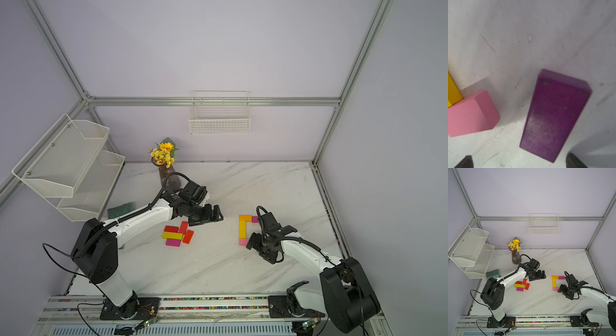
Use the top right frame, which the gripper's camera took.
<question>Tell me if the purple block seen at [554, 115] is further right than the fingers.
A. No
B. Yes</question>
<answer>B.</answer>
